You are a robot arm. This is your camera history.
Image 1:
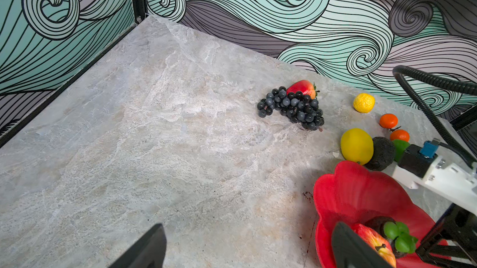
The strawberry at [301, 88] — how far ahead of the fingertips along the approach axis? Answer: Only counting the approach direction, the strawberry at [301, 88] is forward of the fingertip plane by 411 millimetres.
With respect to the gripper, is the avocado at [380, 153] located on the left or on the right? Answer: To grasp the avocado at [380, 153], the jaws have to slide right.
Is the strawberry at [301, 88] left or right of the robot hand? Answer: To center on the strawberry at [301, 88], the arm must translate right.
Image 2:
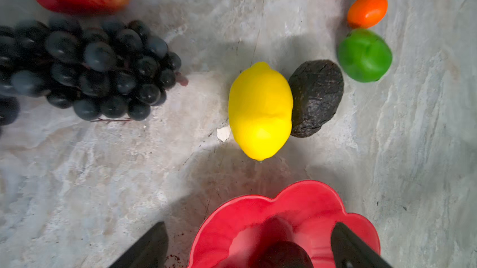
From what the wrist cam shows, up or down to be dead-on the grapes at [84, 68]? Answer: To point straight at the grapes at [84, 68], the robot's hand shifts in its camera picture up.
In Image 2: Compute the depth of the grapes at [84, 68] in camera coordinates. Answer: Relative to the camera, the grapes at [84, 68] sits at a depth of 133 millimetres.
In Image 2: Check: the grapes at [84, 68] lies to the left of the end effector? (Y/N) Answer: Y
